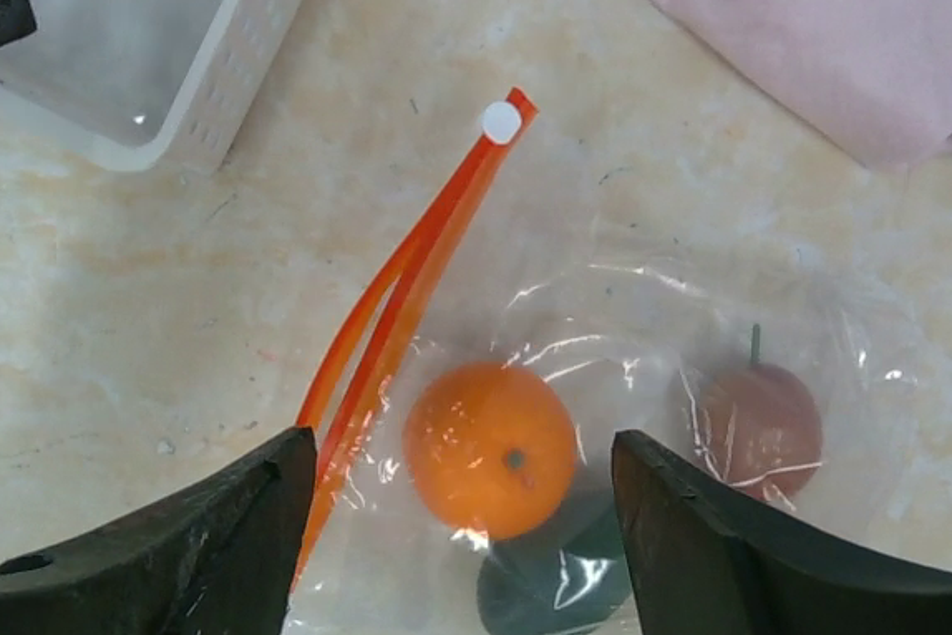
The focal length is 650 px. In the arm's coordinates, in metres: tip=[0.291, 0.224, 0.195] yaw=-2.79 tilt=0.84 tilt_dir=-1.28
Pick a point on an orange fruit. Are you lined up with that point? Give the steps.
Orange fruit: at (490, 438)
Where the gripper would land if lowered vertically: (445, 392)
Offset right in the picture ≈ 0.017 m
Offset up in the picture ≈ -0.017 m
Picture right, in the arm's axes = (cos(yaw), sin(yaw)) = (cos(-2.79), sin(-2.79)) = (-0.939, -0.344)
Picture up, in the arm's axes = (-sin(yaw), cos(yaw)) = (0.344, -0.939)
Move = offset right · picture right + offset up · picture up = 0.017 · (-0.939, -0.344) + (-0.017) · (0.344, -0.939) = (-0.022, 0.010) m
Goal = tip + move = (0.291, 0.224) + (-0.022, 0.010) = (0.269, 0.234) m
Distance to move = √((-0.022)² + 0.010²) = 0.024 m
Lined up (within 0.02 m)? 0.024 ≥ 0.02, so no
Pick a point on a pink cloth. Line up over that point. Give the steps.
Pink cloth: at (881, 45)
Where the gripper would land if lowered vertically: (445, 392)
Offset right in the picture ≈ 0.186 m
Offset up in the picture ≈ 0.149 m
Picture right, in the arm's axes = (cos(yaw), sin(yaw)) = (cos(-2.79), sin(-2.79)) = (-0.939, -0.344)
Picture up, in the arm's axes = (-sin(yaw), cos(yaw)) = (0.344, -0.939)
Move = offset right · picture right + offset up · picture up = 0.186 · (-0.939, -0.344) + 0.149 · (0.344, -0.939) = (-0.123, -0.204) m
Goal = tip + move = (0.291, 0.224) + (-0.123, -0.204) = (0.168, 0.020) m
Distance to move = √((-0.123)² + (-0.204)²) = 0.238 m
Already lined up (within 0.02 m)? 0.238 ≥ 0.02, so no
